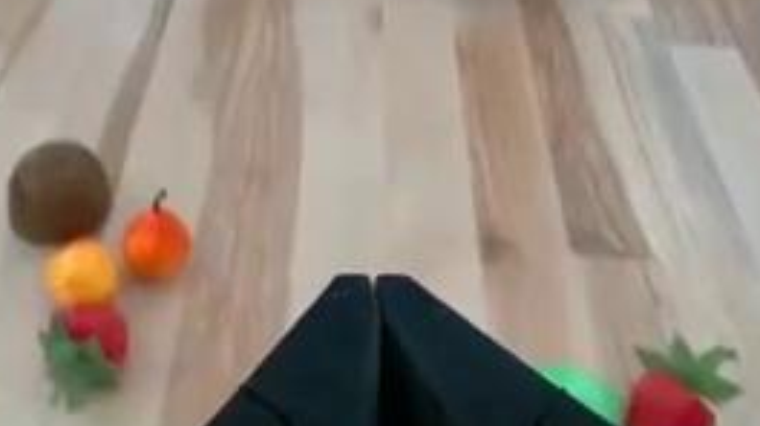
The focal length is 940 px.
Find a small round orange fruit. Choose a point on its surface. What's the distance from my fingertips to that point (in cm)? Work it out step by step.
Where the fingertips would meet: at (377, 313), depth ≈ 10.9 cm
Small round orange fruit: at (159, 240), depth ≈ 41.1 cm
Forward = object depth − fingertip depth = 41.1 − 10.9 = 30.2 cm
Right of the fingertips ≈ -6.6 cm
Down from the fingertips ≈ 1.9 cm
Total distance = √(forward² + right² + down²) = √(30.2² + (-6.6)² + 1.9²) = 31.0 cm
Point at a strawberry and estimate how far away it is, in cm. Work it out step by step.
Pixel: (84, 338)
Opposite edges: (44, 365), (128, 344)
Size in the image = √((128 − 44)² + (365 − 344)²) = 87 px
Actual size ≈ 3.3 cm
Distance from the camera = focal length × actual size / size in the image = 940 × 3.3 / 87 = 35.7 cm
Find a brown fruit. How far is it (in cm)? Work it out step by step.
Pixel: (59, 177)
Opposite edges: (10, 192), (110, 192)
Size in the image = 110 − 10 = 100 px
Actual size ≈ 4.6 cm
Distance from the camera = focal length × actual size / size in the image = 940 × 4.6 / 100 = 43.2 cm
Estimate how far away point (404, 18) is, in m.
0.591
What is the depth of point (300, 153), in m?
0.492
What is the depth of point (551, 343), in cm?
40.1
